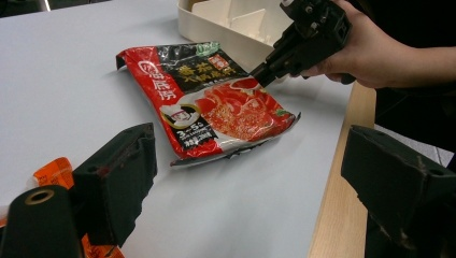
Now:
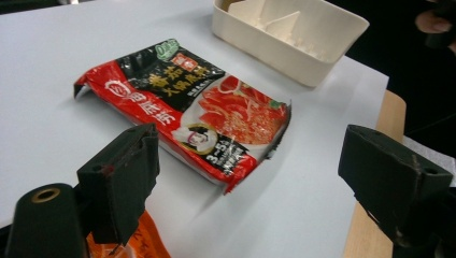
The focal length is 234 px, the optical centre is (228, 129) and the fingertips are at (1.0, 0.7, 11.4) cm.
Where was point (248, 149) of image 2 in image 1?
[218, 137]
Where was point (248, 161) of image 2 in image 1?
[212, 147]
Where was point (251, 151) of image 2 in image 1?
[219, 139]
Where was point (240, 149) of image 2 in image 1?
[209, 134]
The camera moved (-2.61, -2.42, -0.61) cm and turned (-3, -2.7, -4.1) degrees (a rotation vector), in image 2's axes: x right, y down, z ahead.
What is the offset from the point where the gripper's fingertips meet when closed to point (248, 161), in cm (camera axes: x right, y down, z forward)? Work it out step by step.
Same point in image 1: (212, 147)
Lens distortion: small
With the camera's turn undone = (212, 147) rotated by (3, 2.7, 4.1) degrees = (222, 134)
Shift in y = 134 - 161 = -27 px
Pixels from centre = 134 - 129 = 5 px
Depth = (focal length · move down - pixels from centre · move ahead) / shift = (234 · (-2.42) - 5 · (-0.61)) / (-27) = (-566.28 - (-3.05)) / (-27) = -563.23 / (-27) = 20.9 cm
Right of the camera = (x - centre x) · depth / focal length = (248 - 228) · 20.9 / 234 = 1.8 cm
Down from the camera = (y - centre y) · depth / focal length = (161 - 129) · 20.9 / 234 = 2.9 cm
Offset = (right, down, depth) - fingertips = (1.8, 2.9, 20.9) - (1.0, 0.7, 11.4) = (0.8, 2.2, 9.5) cm
Is that point where the fingertips would close? no
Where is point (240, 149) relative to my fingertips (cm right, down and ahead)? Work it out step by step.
Same point in image 1: (209, 134)
Lens distortion: small
With the camera's turn undone = (209, 134) rotated by (3, 2.7, 4.1) degrees = (220, 121)
Shift in y = 121 - 149 = -28 px
Pixels from centre = 121 - 129 = -8 px
Depth = (focal length · move down - pixels from centre · move ahead) / shift = (234 · (-2.42) - (-8) · (-0.61)) / (-28) = (-566.28 - 4.88) / (-28) = -571.16 / (-28) = 20.4 cm
Right of the camera = (x - centre x) · depth / focal length = (240 - 228) · 20.4 / 234 = 1.0 cm
Down from the camera = (y - centre y) · depth / focal length = (149 - 129) · 20.4 / 234 = 1.7 cm
Offset = (right, down, depth) - fingertips = (1.0, 1.7, 20.4) - (1.0, 0.7, 11.4) = (0.0, 1.0, 9.0) cm
Is that point where the fingertips would close? no
